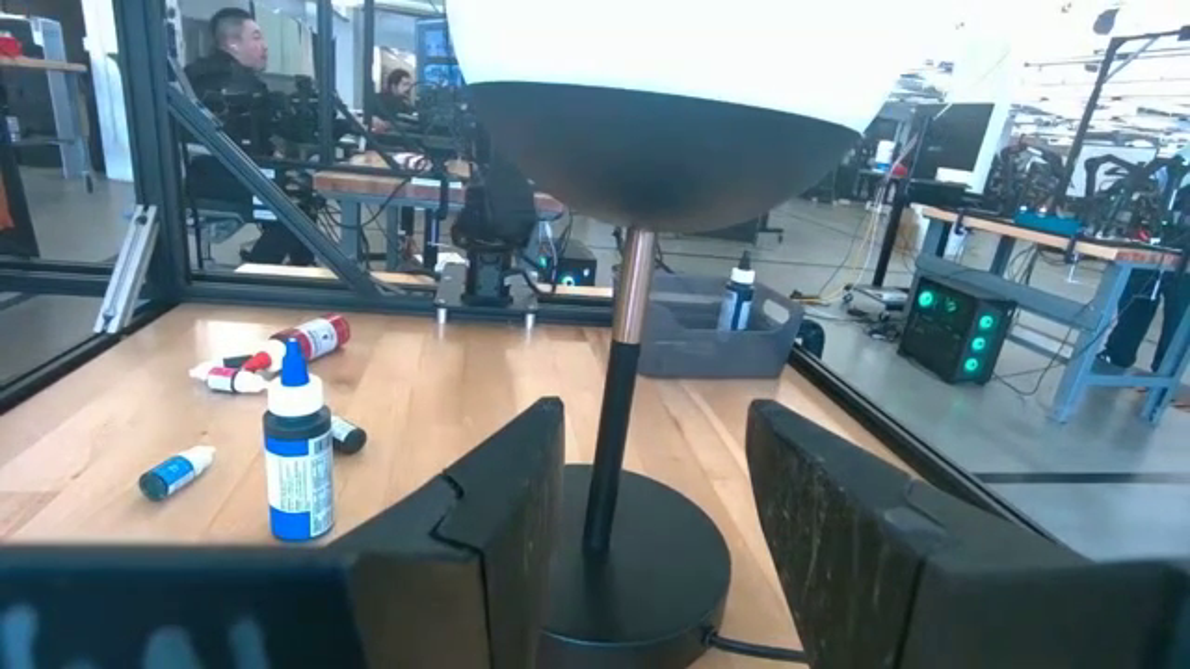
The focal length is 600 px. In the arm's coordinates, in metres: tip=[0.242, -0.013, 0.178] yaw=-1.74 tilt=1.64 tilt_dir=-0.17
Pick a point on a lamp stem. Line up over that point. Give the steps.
Lamp stem: pixel (618, 393)
Where the gripper would land: below the image
Gap right in the image ≈ 0.010 m
Gap up in the image ≈ 0.186 m
Image right, in the arm's axes = (cos(yaw), sin(yaw)) = (cos(-1.74), sin(-1.74)) = (-0.168, -0.986)
Image up, in the arm's axes = (-sin(yaw), cos(yaw)) = (0.986, -0.168)
Move = gap right × image right + gap up × image up = 0.010 × (-0.168, -0.986) + 0.186 × (0.986, -0.168) = (0.182, -0.041) m
Goal = tip + move = (0.242, -0.013) + (0.182, -0.041) = (0.424, -0.054) m
Length of the move = √(0.182² + (-0.041)²) = 0.187 m
Lined up to begin with (within 0.02 m)? 0.187 ≥ 0.02, so no
